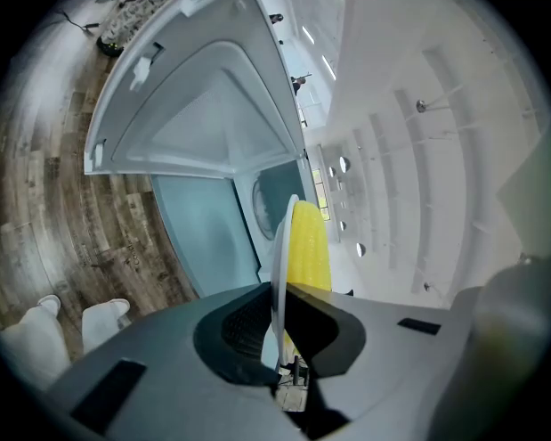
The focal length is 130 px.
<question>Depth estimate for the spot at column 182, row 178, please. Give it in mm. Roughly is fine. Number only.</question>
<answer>247</answer>
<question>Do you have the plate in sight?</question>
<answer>Yep</answer>
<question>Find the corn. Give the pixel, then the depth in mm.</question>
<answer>column 309, row 247, 110 millimetres</answer>
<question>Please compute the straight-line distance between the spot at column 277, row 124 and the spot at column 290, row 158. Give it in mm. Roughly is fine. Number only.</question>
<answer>182</answer>
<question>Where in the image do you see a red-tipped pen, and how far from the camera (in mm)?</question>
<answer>Not in frame</answer>
